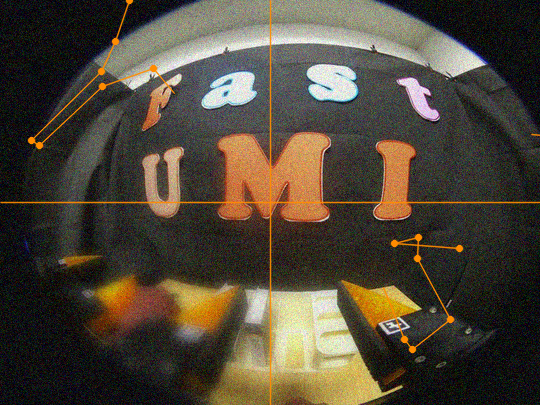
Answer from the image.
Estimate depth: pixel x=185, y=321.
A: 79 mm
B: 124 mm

A: 79 mm

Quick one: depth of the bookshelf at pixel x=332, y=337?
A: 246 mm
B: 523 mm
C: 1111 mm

A: 246 mm

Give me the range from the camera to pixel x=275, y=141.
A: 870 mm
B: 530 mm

B: 530 mm

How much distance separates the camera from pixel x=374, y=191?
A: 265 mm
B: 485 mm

B: 485 mm

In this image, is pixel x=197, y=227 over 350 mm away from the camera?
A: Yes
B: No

A: Yes

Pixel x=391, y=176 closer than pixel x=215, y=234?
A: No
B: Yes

B: Yes

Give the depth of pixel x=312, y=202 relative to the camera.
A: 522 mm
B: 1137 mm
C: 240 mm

A: 522 mm

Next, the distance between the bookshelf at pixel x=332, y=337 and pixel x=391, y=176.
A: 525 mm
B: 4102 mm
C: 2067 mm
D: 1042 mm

A: 525 mm

